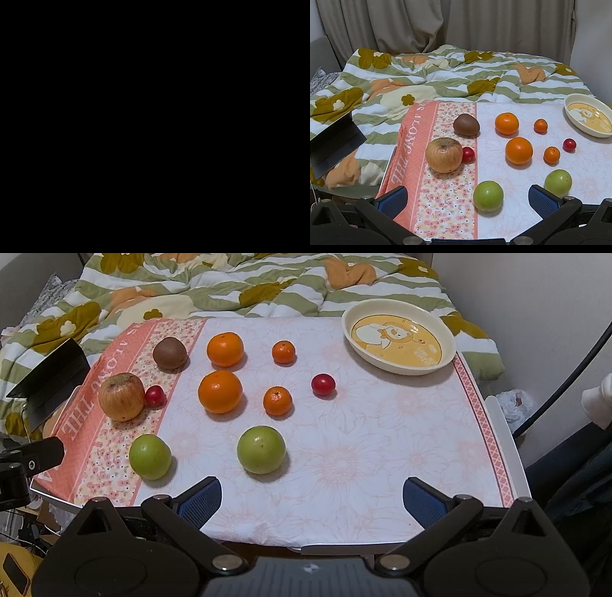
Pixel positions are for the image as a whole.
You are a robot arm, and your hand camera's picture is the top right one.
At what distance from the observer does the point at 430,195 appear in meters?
0.325

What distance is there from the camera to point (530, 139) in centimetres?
42.5

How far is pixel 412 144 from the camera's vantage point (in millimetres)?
429

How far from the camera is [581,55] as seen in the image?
1201mm

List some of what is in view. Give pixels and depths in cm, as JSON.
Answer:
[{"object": "round pale-green fruit", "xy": [488, 196], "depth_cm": 27.4}, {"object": "desk", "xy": [594, 170], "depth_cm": 33.9}, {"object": "green-striped flowered quilt", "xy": [443, 75], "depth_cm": 105.2}]

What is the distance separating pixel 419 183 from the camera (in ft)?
1.131

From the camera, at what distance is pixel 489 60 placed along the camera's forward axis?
1260mm

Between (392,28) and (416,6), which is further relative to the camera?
(392,28)

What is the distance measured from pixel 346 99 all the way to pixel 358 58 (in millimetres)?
335

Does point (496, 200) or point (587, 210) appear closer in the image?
point (587, 210)

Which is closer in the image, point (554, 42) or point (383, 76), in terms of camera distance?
point (383, 76)

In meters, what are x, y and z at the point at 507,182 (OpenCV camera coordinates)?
(0.088, 0.114, 0.338)

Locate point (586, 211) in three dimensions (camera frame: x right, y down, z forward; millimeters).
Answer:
(69, 47, 78)

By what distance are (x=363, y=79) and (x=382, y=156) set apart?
2.076 ft

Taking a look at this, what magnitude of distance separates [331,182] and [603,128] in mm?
992

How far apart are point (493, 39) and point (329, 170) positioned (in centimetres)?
148.4

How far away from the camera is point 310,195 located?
0.703 metres

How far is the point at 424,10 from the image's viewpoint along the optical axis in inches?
47.59
